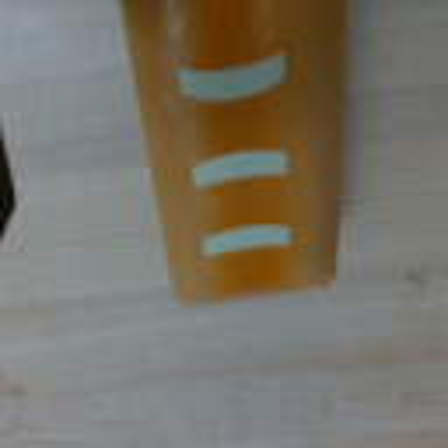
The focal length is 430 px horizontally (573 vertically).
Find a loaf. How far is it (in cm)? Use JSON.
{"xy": [236, 148], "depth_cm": 9.2}
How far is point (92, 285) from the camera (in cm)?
14.4
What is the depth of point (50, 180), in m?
0.125
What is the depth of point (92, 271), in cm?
14.1
